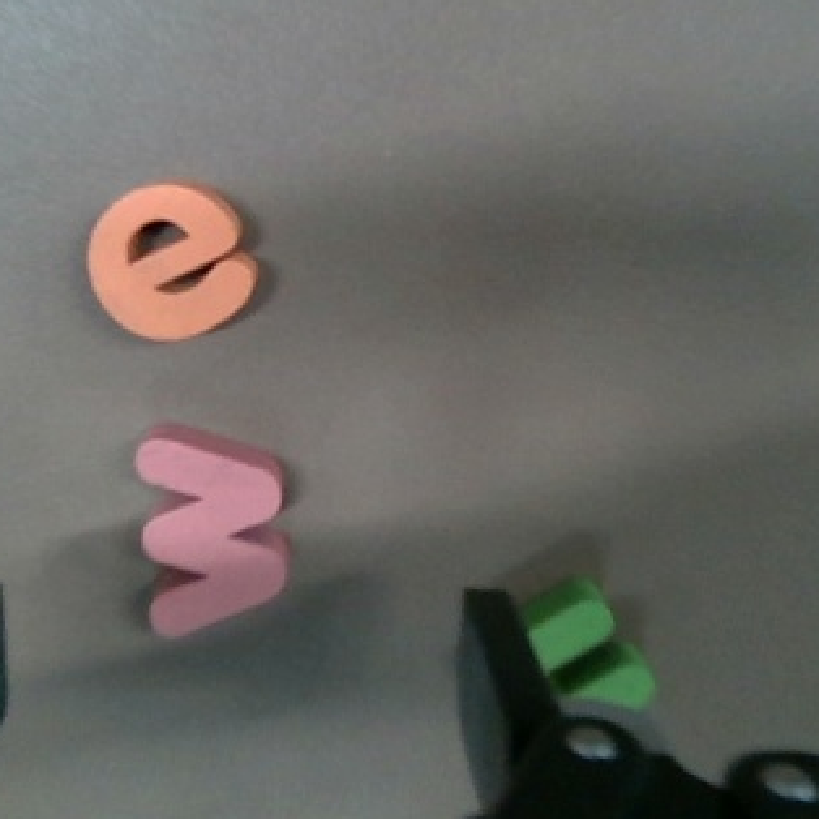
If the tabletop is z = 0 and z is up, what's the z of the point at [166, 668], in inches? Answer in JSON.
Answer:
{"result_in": 0.0}
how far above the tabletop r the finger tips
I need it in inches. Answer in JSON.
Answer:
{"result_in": 0.7}
